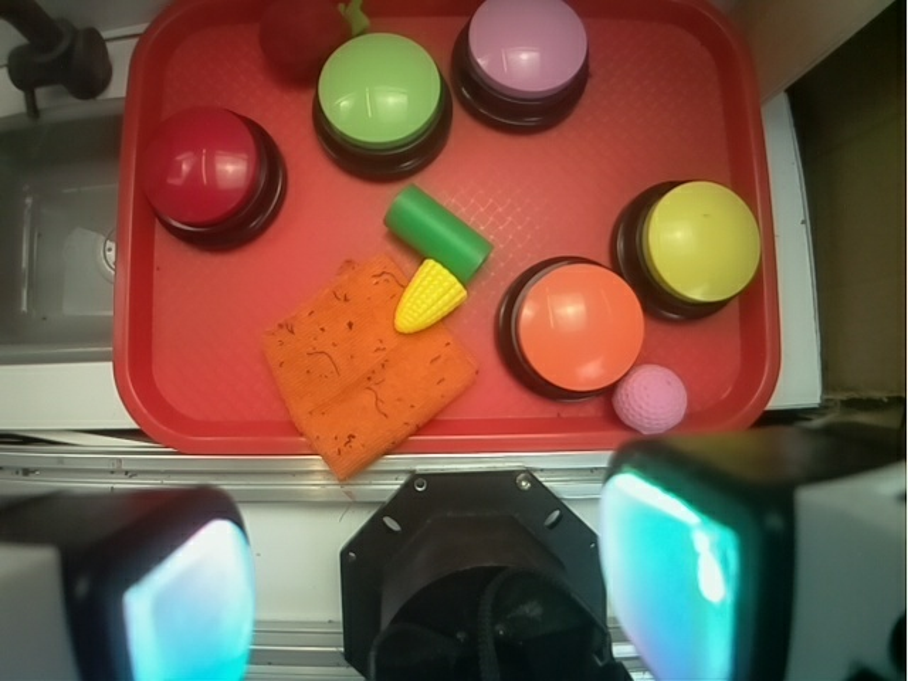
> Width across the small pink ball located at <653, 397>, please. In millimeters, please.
40 mm.
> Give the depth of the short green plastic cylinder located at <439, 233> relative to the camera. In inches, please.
10.4 in.
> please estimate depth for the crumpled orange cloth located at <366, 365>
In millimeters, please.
270 mm.
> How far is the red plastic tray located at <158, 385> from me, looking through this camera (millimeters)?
282 mm.
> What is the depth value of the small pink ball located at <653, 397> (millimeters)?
255 mm.
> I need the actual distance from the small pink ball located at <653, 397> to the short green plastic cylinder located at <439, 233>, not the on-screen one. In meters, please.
0.150 m.
